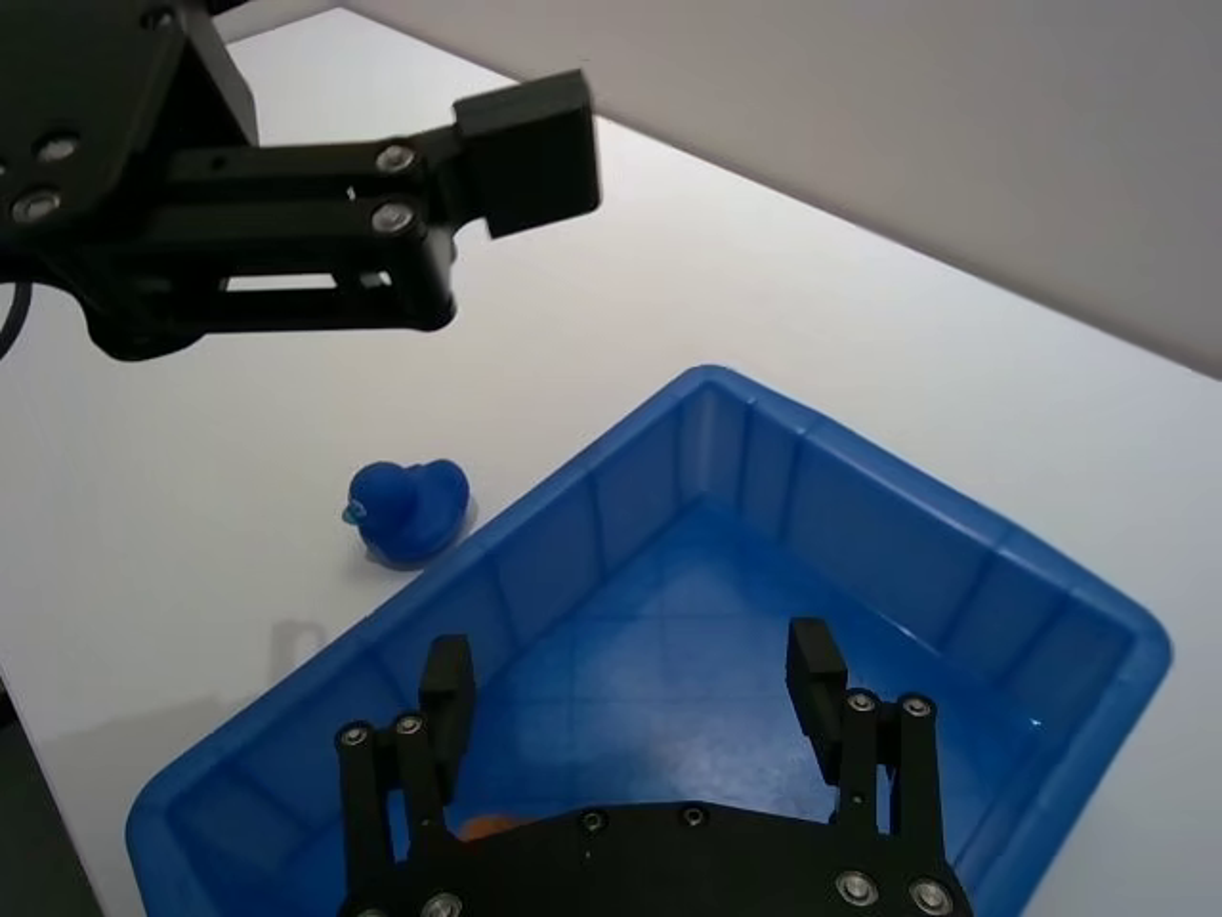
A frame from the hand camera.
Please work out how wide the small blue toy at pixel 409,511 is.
About 5.1 cm
